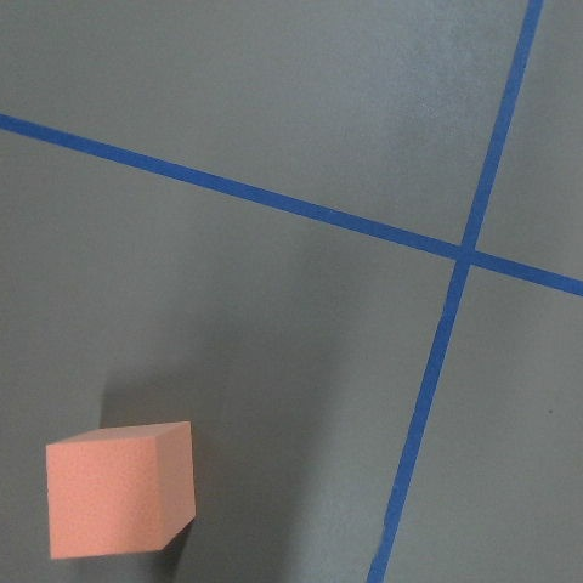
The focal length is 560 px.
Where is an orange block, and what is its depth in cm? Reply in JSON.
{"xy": [120, 485], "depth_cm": 29.4}
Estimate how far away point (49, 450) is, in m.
0.293
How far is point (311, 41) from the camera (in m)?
0.390
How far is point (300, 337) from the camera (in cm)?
37.1
